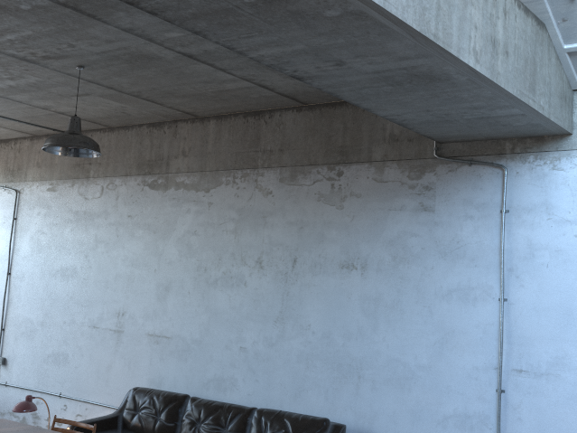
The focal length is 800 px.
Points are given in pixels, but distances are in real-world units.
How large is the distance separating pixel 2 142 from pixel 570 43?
7.53 m

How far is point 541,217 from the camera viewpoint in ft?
20.6

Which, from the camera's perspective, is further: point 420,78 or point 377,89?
point 377,89

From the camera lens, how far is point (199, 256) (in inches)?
326

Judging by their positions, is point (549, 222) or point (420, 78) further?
point (549, 222)

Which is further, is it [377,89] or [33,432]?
[33,432]

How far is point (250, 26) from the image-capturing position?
4.15 m

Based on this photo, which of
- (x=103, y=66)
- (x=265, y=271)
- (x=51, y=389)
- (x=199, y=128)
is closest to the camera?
(x=103, y=66)

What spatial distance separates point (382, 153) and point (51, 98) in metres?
3.42

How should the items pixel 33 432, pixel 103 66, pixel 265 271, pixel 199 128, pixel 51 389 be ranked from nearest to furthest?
1. pixel 33 432
2. pixel 103 66
3. pixel 265 271
4. pixel 199 128
5. pixel 51 389

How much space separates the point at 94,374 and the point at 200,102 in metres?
3.36

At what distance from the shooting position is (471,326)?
256 inches

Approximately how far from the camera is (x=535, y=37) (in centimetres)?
555

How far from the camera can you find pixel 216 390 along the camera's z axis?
7942 mm

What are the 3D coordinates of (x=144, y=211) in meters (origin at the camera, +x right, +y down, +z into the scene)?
(-1.60, -0.06, 8.83)

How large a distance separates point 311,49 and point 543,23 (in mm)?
2123

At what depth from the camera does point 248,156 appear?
8061 mm

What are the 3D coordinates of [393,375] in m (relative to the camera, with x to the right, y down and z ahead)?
(0.88, 1.34, 6.86)

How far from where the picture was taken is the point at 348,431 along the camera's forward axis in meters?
7.05

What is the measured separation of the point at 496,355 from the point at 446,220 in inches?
45.7

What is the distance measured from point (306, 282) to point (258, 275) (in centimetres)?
57

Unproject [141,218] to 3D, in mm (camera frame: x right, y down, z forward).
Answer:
(-1636, 19, 8850)

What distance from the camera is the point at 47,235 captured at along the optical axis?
9.76m
